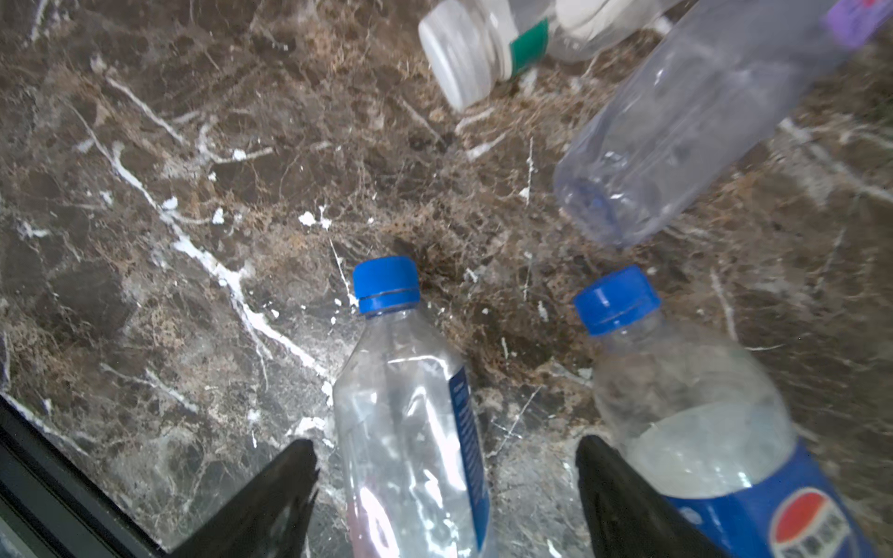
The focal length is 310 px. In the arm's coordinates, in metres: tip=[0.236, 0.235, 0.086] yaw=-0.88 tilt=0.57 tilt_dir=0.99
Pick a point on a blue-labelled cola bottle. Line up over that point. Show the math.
Blue-labelled cola bottle: at (690, 411)
Going straight down, the gripper lands at: (457, 416)
Error right in the image ≈ 0.081 m
Error up in the image ≈ 0.007 m
Image right, in the arm's axes = (cos(yaw), sin(yaw)) = (cos(-0.88), sin(-0.88)) = (0.637, -0.771)
Image up, in the arm's axes = (-sin(yaw), cos(yaw)) = (0.771, 0.637)
Move = error right × image right + error up × image up = 0.081 × (0.637, -0.771) + 0.007 × (0.771, 0.637) = (0.057, -0.058) m
Target = tip + move = (0.236, 0.235) + (0.057, -0.058) = (0.293, 0.177) m
Length of the move = √(0.057² + (-0.058)²) = 0.081 m
Lined up before moving (within 0.02 m)? 0.081 ≥ 0.02, so no
